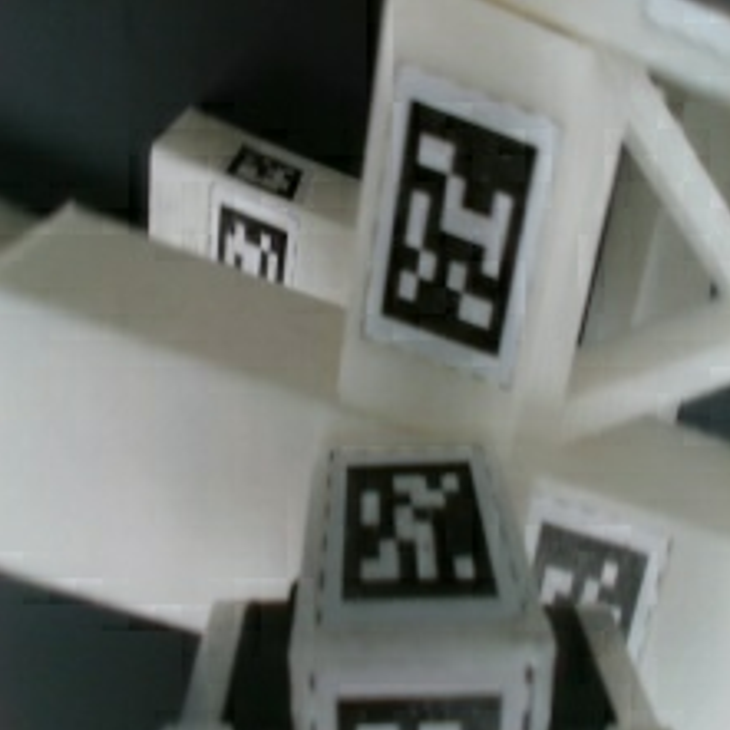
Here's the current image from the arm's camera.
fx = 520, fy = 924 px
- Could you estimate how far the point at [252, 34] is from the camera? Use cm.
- 17 cm.
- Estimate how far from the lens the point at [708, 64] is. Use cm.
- 8 cm.
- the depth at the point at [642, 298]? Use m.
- 0.16 m.
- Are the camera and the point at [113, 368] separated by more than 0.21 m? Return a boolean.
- False
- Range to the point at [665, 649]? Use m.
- 0.10 m.
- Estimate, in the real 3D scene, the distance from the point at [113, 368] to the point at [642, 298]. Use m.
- 0.14 m.
